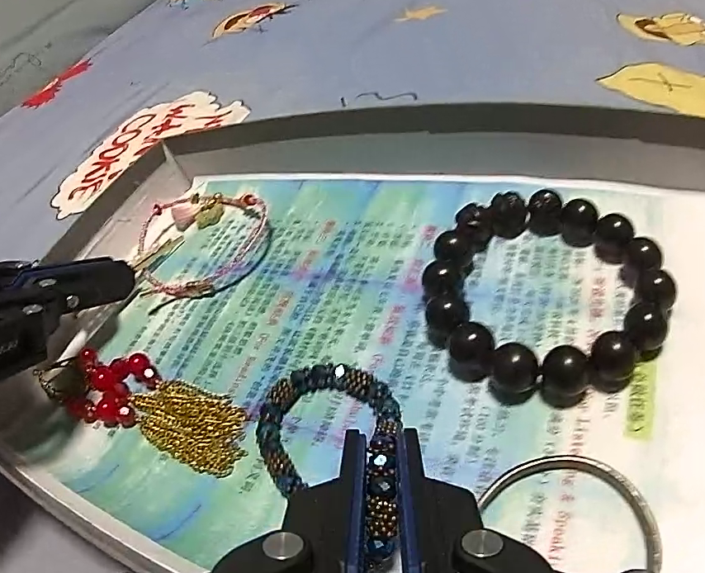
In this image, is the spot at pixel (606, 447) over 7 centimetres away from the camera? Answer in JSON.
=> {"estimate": true}
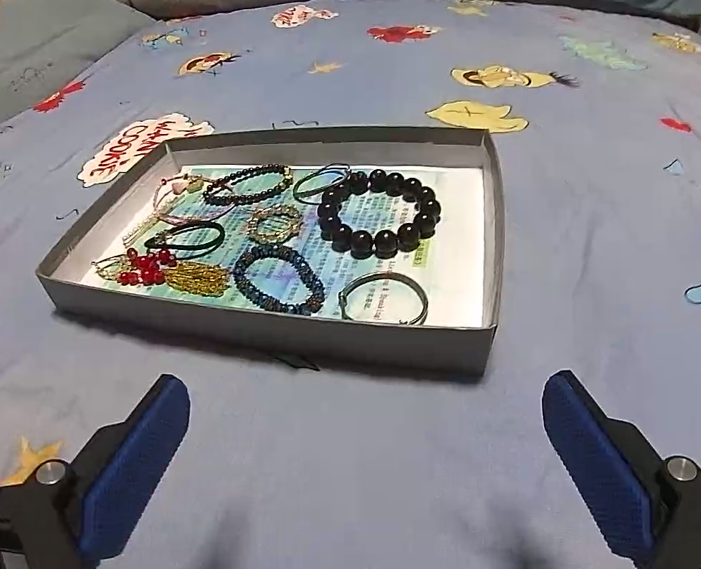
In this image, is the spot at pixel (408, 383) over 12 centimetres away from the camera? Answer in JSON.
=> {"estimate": true}
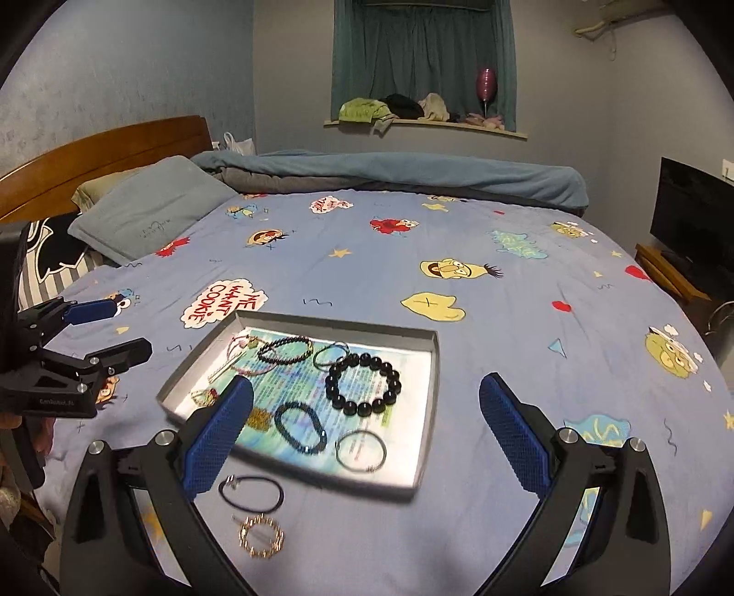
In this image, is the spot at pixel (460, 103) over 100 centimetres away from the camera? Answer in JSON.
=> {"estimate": true}
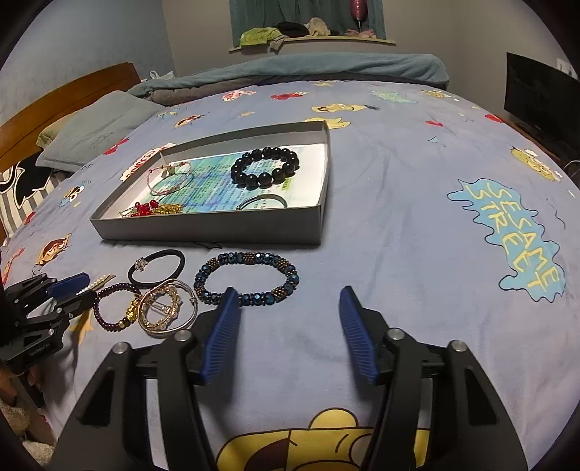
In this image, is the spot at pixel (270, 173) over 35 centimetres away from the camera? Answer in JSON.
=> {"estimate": false}
